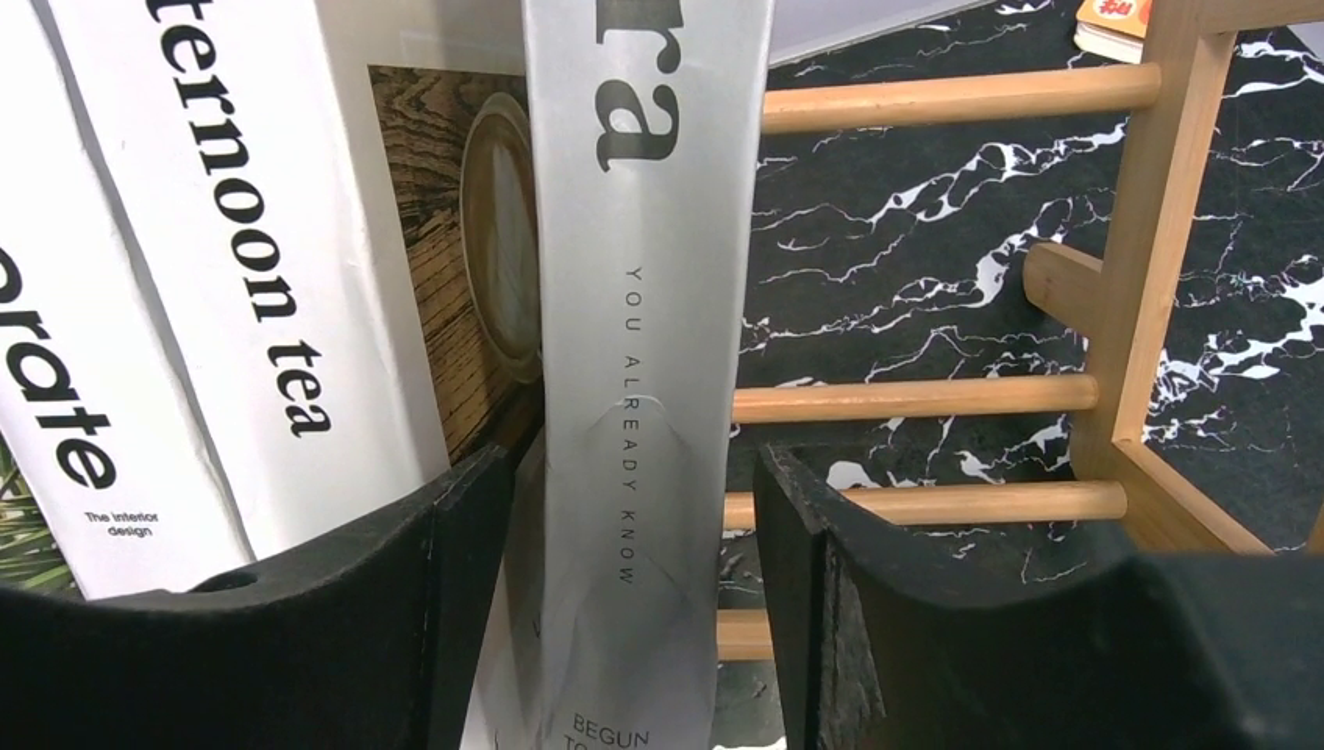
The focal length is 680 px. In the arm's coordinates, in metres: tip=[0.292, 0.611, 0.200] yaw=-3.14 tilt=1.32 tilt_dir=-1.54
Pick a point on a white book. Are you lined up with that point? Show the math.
White book: at (99, 425)
Going straight down, the gripper lands at: (627, 461)
Error right in the picture: about -0.090 m
Error up in the picture: about -0.003 m
Picture right, in the arm's axes = (cos(yaw), sin(yaw)) = (cos(-3.14), sin(-3.14)) = (-1.000, -0.002)
Picture up, in the arm's axes = (-sin(yaw), cos(yaw)) = (0.002, -1.000)
Move = error right * picture right + error up * picture up = -0.090 * (-1.000, -0.002) + (-0.003) * (0.002, -1.000) = (0.090, 0.003) m
Goal = tip + move = (0.292, 0.611) + (0.090, 0.003) = (0.382, 0.614) m
Distance to move = sqrt(0.090^2 + 0.003^2) = 0.090 m
Lined up (within 0.02 m)? 0.090 >= 0.02, so no
